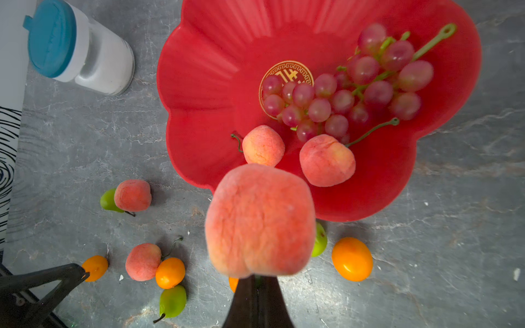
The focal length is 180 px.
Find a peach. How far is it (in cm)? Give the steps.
Pixel: (327, 160)
Edge pixels: (301, 168), (351, 152)
Span in the image = sqrt((351 - 301)^2 + (168 - 152)^2) = 52 px
True span: about 3.8 cm
Depth = focal length * true span / span in the image = 180 * 3.8 / 52 = 13.2 cm
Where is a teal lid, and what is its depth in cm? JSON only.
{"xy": [52, 28], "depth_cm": 20.9}
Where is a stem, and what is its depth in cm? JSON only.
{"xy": [449, 29], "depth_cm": 11.7}
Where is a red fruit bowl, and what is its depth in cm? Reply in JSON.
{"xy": [232, 38], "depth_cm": 20.6}
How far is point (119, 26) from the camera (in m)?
0.292
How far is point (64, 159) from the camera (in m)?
0.337
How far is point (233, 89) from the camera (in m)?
0.219
